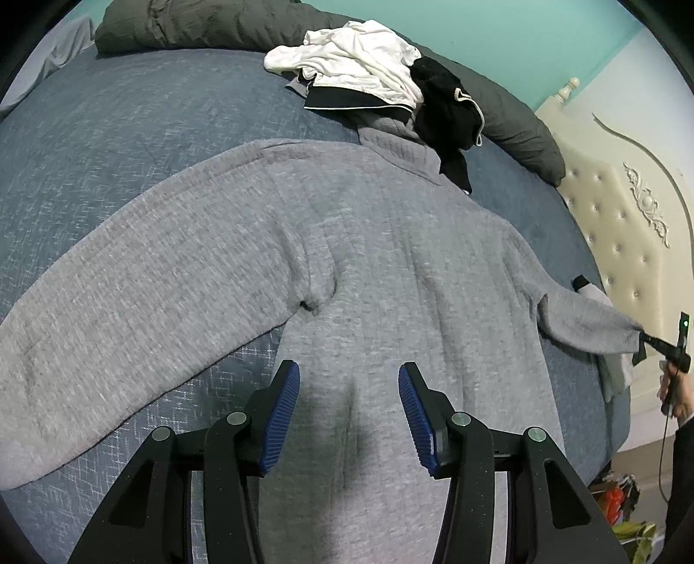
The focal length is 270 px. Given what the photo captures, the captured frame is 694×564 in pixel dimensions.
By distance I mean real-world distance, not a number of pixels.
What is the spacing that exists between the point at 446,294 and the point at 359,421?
0.178m

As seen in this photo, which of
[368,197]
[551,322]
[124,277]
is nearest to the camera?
[124,277]

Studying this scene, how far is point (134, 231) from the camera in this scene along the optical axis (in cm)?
16.7

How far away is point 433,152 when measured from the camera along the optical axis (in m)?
0.398

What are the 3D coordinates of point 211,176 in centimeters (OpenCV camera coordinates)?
(-13.8, -11.9, 22.3)

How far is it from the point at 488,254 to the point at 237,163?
1.245 feet

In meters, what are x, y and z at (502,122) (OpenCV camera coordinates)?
(0.565, -0.627, 0.692)

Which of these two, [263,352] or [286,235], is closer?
[263,352]

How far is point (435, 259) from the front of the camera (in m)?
0.316

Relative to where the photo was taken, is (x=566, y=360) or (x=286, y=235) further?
(x=566, y=360)

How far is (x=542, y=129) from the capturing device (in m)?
0.758

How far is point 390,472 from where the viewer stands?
7.38 inches

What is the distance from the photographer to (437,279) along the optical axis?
0.302 m

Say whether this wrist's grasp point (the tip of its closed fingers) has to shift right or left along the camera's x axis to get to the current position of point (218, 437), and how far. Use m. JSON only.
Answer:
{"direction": "left", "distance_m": 0.038}

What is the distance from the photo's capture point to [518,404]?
288 mm

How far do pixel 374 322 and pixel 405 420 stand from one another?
0.095m

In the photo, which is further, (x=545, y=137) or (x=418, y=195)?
(x=545, y=137)

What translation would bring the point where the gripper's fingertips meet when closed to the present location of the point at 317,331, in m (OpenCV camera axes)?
(-0.024, -0.005, 0.086)

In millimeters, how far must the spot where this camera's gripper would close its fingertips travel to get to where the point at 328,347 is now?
86

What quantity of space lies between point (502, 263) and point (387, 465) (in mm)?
362

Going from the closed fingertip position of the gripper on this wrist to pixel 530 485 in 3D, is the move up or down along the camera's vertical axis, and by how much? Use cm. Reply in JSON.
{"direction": "down", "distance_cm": 1.7}

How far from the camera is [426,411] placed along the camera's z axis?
0.271 ft

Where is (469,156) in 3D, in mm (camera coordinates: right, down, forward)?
(340, -385, 609)

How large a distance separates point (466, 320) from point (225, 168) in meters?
0.321

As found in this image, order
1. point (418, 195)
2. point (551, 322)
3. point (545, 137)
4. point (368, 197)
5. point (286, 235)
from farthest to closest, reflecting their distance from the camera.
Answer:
point (545, 137) → point (551, 322) → point (418, 195) → point (368, 197) → point (286, 235)

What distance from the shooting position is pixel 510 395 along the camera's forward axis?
287 millimetres

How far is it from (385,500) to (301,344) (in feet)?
0.508
